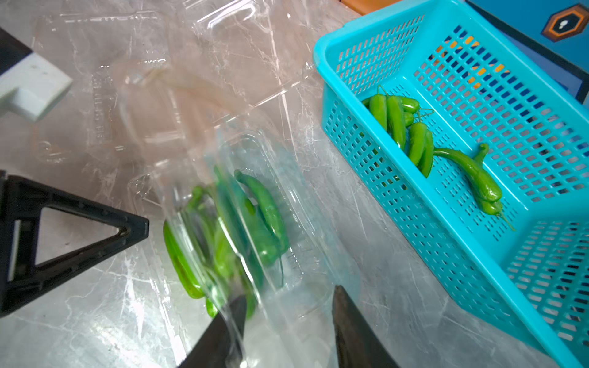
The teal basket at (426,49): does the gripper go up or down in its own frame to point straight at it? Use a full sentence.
In the tool frame, the vertical direction toward the teal basket at (426,49) is up.
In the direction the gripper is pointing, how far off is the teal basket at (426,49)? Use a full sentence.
In the pointing direction, the distance still to close between the jaws and the teal basket at (426,49) is 31.1 cm.
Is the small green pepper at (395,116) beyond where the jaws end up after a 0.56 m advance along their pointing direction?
No
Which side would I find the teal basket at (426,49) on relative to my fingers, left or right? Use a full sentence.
The lateral correction needed for the teal basket at (426,49) is to the right.
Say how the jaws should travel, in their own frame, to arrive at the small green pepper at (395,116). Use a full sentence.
The fingertips will meet the small green pepper at (395,116) after a gripper-frame move of 14.3 cm to the right, 3.5 cm up and 22.4 cm forward.
